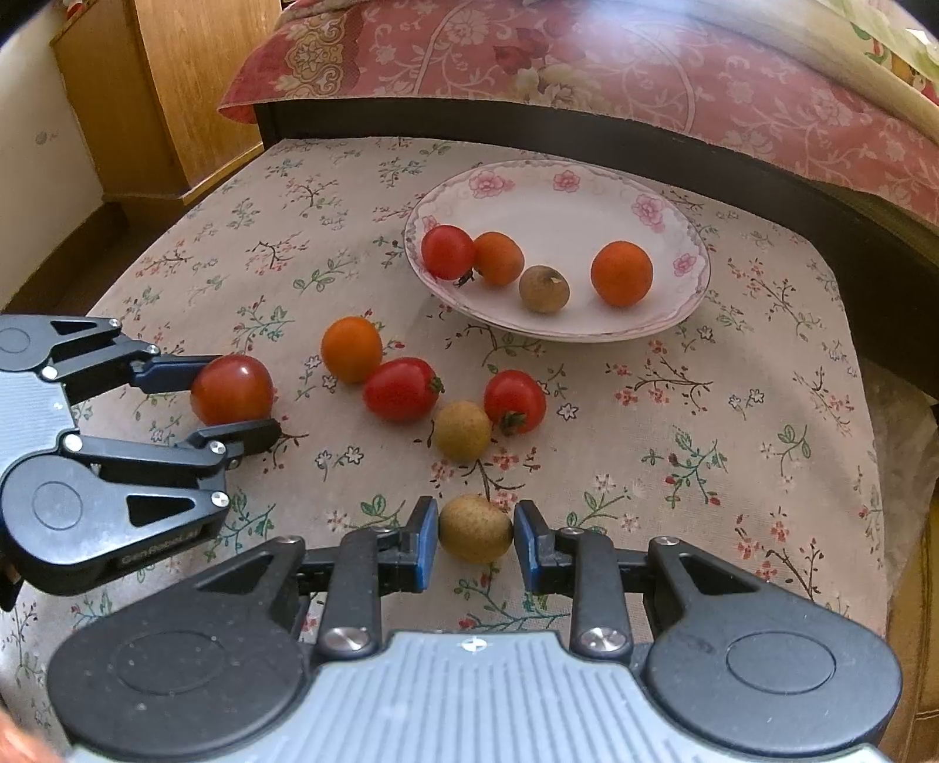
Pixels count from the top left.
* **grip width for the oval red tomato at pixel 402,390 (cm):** 3.4
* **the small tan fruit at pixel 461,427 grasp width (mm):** 24
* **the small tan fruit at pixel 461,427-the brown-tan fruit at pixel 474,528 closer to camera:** brown-tan fruit
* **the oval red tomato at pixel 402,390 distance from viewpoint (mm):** 194
